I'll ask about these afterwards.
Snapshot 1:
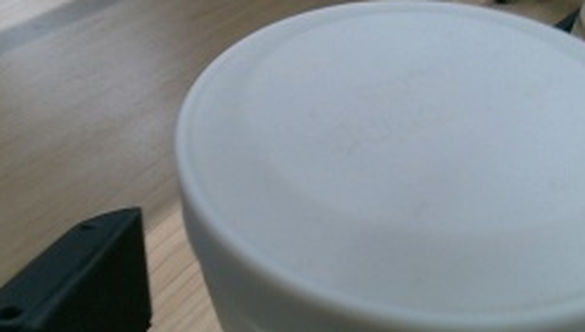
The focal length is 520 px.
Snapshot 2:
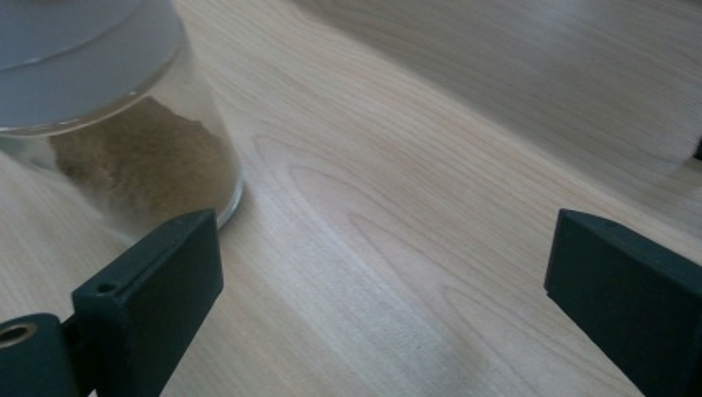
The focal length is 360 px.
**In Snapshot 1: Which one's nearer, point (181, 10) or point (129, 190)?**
point (129, 190)

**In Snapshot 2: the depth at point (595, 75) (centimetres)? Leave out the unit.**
24.8

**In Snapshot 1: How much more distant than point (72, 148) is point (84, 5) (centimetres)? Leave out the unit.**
11.4

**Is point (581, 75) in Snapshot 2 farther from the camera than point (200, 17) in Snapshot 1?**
No

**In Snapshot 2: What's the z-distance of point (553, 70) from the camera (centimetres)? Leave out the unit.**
25.0

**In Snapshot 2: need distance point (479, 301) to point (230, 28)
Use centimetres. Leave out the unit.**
26.1

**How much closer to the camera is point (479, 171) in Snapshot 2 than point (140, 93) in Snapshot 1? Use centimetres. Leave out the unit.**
10.7

